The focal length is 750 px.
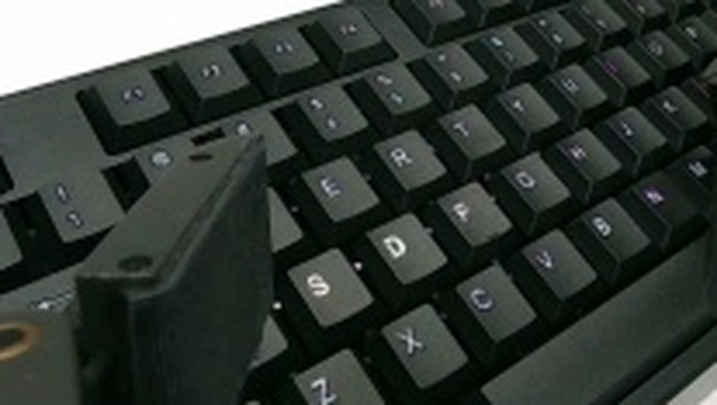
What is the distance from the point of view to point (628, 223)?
0.174 meters

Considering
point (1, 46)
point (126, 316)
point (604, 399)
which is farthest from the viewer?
point (1, 46)

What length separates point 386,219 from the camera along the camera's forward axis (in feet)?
0.551

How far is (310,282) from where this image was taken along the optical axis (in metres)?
0.151

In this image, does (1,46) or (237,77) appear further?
(1,46)

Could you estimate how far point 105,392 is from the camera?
0.234ft

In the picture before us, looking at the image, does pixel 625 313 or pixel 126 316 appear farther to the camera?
pixel 625 313

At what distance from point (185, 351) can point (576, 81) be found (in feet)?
0.495

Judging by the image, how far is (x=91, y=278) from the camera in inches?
2.82

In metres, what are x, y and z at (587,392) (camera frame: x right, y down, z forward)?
(0.046, 0.038, 0.150)

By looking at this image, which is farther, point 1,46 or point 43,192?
point 1,46

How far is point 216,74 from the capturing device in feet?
0.576

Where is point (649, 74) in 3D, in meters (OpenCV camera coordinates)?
(0.083, -0.036, 0.205)

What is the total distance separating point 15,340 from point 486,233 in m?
0.110

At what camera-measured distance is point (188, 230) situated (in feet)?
0.259

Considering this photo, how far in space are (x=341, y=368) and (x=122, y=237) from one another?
0.074m

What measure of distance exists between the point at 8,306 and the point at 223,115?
0.198ft

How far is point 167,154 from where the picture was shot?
163 mm

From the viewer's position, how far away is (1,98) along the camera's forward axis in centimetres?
16.7

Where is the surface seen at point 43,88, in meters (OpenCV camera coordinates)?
(-0.068, -0.025, 0.170)

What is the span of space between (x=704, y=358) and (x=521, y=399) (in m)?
0.048

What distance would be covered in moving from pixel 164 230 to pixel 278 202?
0.083 meters

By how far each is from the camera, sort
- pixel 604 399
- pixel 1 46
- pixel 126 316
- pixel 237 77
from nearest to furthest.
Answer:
pixel 126 316 → pixel 604 399 → pixel 237 77 → pixel 1 46
